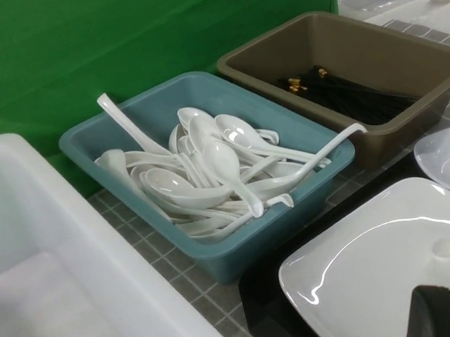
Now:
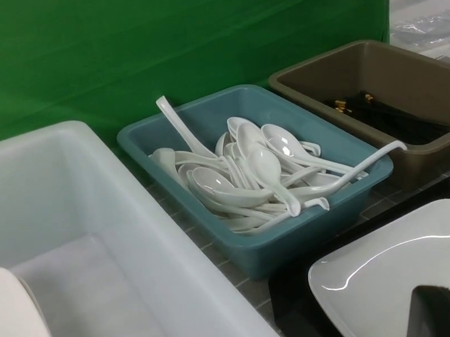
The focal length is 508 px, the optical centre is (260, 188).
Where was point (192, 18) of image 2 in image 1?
[127, 6]
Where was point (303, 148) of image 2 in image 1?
[260, 137]
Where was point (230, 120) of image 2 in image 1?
[180, 111]
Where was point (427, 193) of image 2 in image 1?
[391, 172]
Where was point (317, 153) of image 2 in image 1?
[276, 141]
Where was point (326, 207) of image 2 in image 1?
[291, 204]
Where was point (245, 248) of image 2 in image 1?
[209, 257]
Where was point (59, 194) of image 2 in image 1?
[2, 215]
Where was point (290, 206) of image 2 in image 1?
[252, 206]
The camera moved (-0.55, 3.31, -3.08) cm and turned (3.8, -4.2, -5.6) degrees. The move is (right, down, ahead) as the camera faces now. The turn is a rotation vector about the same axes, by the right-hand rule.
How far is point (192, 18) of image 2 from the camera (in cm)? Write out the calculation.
In image 1: (127, 6)
Lens distortion: small
With the camera's turn undone = (127, 6) rotated by (-3.8, 4.2, 5.6) degrees = (184, 36)
Parallax in y = 36 - 18 = 18 px
Pixels from centre = 36 - 188 = -152 px
Depth = (focal length * move down - pixels from centre * move ahead) / parallax = (508 * 3.31 - (-152) * (-3.08)) / 18 = (1681.48 - 468.16) / 18 = 1213.32 / 18 = 67.4 cm
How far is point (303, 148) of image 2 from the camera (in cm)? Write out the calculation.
In image 1: (260, 137)
Lens distortion: small
With the camera's turn undone = (260, 137) rotated by (-3.8, 4.2, 5.6) degrees = (301, 173)
Parallax in y = 173 - 148 = 25 px
Pixels from centre = 173 - 188 = -15 px
Depth = (focal length * move down - pixels from centre * move ahead) / parallax = (508 * 3.31 - (-15) * (-3.08)) / 25 = (1681.48 - 46.2) / 25 = 1635.28 / 25 = 65.4 cm
